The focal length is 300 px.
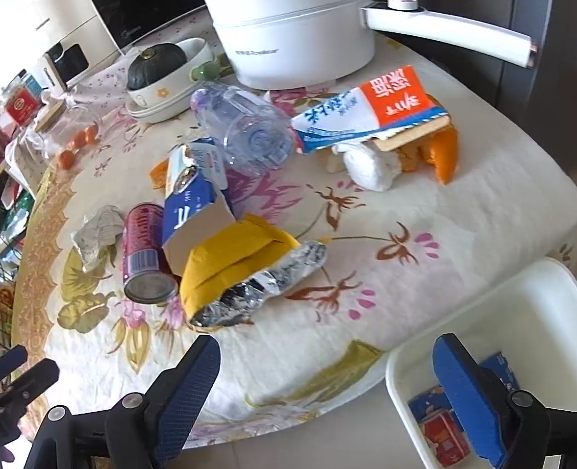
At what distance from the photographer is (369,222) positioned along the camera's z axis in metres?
0.24

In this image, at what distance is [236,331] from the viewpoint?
0.23 meters

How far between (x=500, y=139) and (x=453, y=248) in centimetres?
15.5

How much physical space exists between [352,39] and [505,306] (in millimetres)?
389

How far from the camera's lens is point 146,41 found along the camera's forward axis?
474 millimetres

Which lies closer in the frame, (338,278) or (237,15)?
(338,278)

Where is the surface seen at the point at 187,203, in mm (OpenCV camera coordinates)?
(-78, -24, 222)

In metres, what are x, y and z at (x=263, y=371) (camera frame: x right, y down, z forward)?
(-0.021, 0.099, 0.203)

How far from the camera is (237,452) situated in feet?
1.43

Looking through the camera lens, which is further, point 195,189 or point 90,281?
point 90,281

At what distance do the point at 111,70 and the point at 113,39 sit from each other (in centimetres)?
9.6

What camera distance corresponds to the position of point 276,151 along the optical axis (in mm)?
247

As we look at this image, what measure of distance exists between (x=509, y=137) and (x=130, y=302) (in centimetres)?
43.7

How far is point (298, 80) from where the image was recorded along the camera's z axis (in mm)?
354

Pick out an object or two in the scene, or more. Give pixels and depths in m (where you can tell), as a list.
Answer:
- white bin (570, 304): 0.202 m
- clear plastic bottle (241, 130)
- blue box (502, 367)
- red can (443, 436): 0.307 m
- white electric pot (296, 34): 0.295 m
- orange-and-white carton (369, 107): 0.247 m

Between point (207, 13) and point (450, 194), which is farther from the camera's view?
point (207, 13)

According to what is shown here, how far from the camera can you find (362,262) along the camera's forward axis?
22.6 centimetres

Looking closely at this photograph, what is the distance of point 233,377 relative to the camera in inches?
8.12
